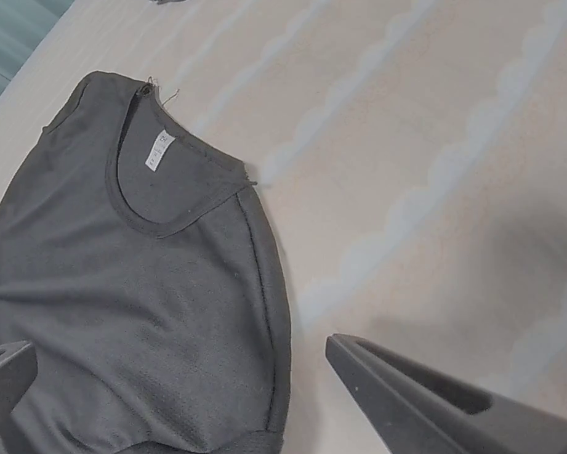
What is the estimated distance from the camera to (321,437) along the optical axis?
0.129 meters

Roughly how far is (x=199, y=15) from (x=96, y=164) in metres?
0.194

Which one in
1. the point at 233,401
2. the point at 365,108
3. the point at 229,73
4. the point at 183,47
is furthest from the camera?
the point at 183,47

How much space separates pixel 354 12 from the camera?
0.194m

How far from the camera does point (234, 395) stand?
5.80 inches

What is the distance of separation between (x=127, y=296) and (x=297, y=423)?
12.9cm

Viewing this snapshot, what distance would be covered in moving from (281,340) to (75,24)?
884 millimetres

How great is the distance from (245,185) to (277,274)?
0.178 ft

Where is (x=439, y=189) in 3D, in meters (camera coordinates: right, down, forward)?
(0.071, -0.015, 0.144)

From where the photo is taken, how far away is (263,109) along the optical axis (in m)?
0.201

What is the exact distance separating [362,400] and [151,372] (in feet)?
0.429

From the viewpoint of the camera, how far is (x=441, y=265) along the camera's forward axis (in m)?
0.135

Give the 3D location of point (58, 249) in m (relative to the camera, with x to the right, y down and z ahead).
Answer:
(-0.203, 0.026, 0.245)

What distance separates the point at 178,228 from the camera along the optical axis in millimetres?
194

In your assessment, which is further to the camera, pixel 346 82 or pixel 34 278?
pixel 34 278

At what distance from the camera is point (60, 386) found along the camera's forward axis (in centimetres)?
18.5

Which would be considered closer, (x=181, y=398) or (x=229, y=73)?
(x=181, y=398)

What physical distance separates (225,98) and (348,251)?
14.4cm

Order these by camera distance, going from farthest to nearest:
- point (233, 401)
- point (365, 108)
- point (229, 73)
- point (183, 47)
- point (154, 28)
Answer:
point (154, 28), point (183, 47), point (229, 73), point (365, 108), point (233, 401)

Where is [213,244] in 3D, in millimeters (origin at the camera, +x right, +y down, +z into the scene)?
(-39, 10, 178)

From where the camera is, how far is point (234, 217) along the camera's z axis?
0.177 metres

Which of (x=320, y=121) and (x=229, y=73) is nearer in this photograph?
(x=320, y=121)

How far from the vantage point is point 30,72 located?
65.4 cm
